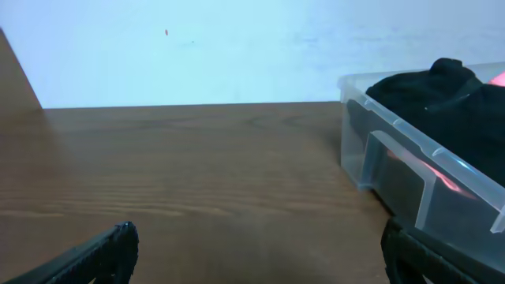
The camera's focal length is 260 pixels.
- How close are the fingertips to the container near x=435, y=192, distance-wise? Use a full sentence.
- Right now, the container is 186 millimeters from the gripper tips.
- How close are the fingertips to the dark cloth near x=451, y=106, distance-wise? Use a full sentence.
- Right now, the dark cloth near x=451, y=106 is 269 millimeters from the gripper tips.
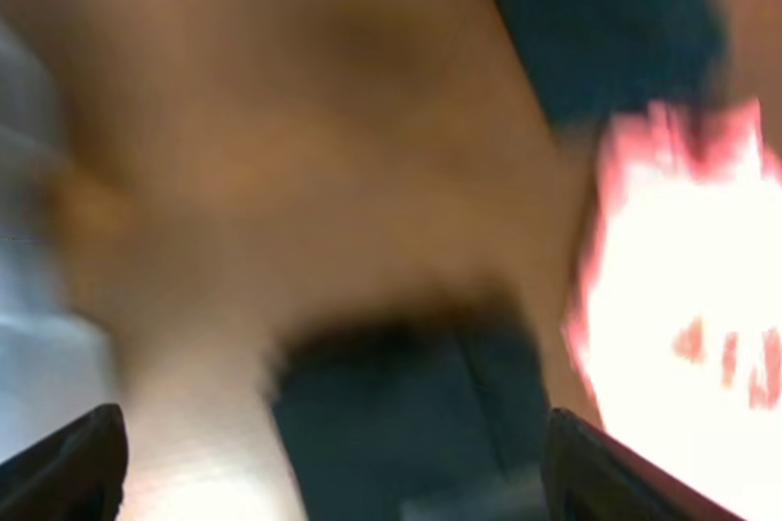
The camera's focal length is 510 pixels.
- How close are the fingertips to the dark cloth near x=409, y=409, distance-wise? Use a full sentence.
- Right now, the dark cloth near x=409, y=409 is 169 millimeters from the gripper tips.
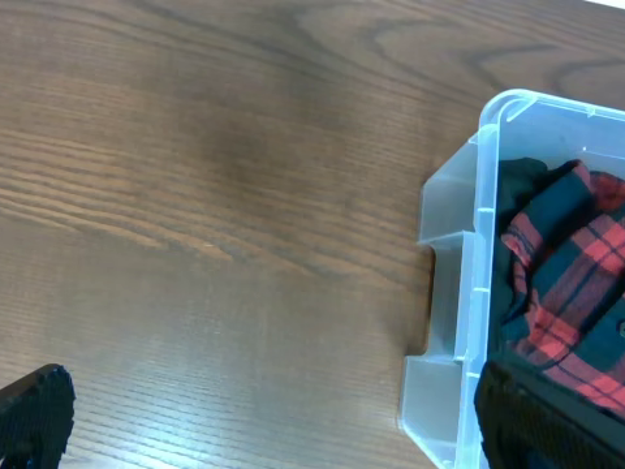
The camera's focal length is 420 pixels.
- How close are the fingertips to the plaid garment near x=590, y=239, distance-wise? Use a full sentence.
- Right now, the plaid garment is 309 millimeters from the gripper tips.
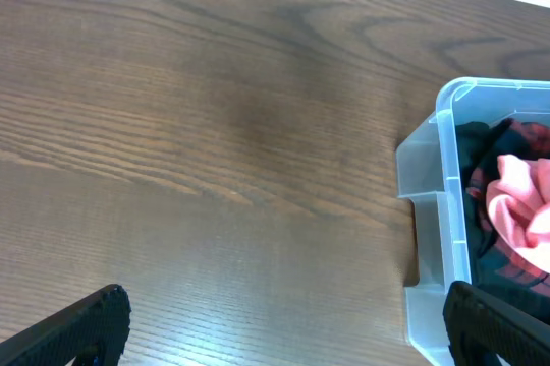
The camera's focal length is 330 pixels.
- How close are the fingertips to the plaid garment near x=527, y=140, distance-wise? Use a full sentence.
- Right now, the plaid garment is 338 millimeters from the gripper tips.
